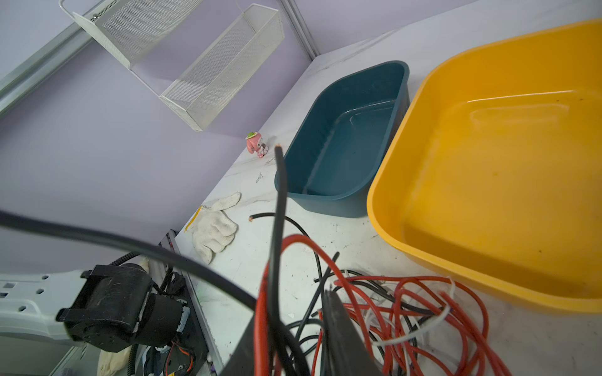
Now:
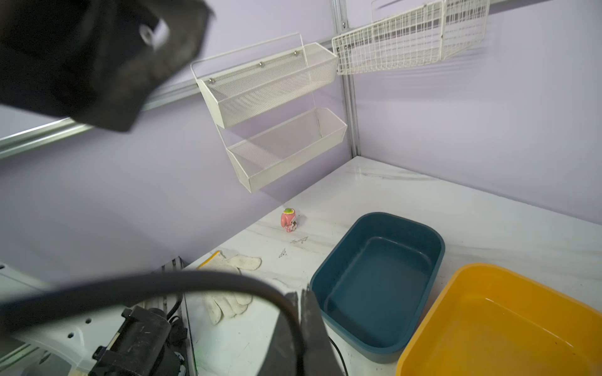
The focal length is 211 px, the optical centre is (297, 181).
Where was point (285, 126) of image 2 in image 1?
[216, 48]
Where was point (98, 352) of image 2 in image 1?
[61, 314]
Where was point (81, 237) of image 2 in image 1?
[56, 243]
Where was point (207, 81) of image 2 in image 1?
[91, 19]
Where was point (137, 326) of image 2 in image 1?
[104, 282]
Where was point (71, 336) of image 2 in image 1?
[22, 309]
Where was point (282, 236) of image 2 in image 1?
[257, 164]
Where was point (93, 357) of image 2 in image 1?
[57, 320]
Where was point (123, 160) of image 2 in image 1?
[50, 149]
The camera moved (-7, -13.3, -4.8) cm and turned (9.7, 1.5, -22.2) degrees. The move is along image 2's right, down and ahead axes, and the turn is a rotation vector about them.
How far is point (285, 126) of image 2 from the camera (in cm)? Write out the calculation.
Match in image 1: (216, 48)
Lens distortion: small, but non-square pixels can throw off triangulation
Estimated depth ≈ 65.4 cm
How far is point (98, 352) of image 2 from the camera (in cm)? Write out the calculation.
Match in image 1: (61, 314)
Lens distortion: small, but non-square pixels can throw off triangulation
Estimated depth ≈ 26.3 cm
